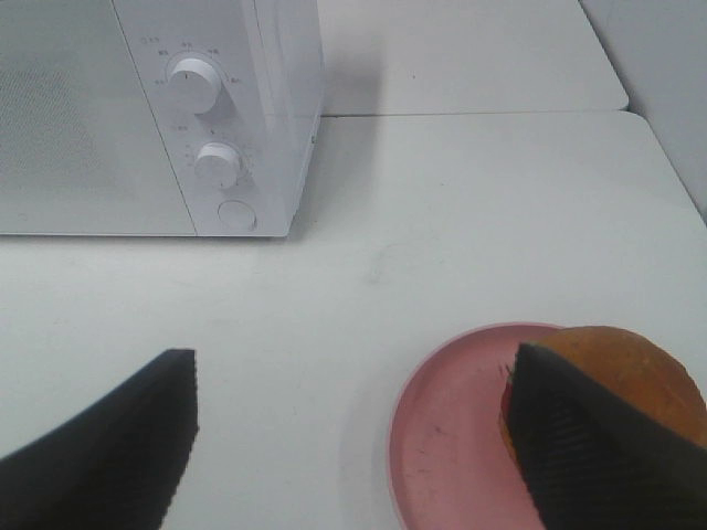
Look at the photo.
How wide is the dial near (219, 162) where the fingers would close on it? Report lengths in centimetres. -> approx. 3.8 cm
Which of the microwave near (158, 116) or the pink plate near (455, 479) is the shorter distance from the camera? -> the pink plate
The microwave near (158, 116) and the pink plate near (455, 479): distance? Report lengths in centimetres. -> approx. 35.9 cm
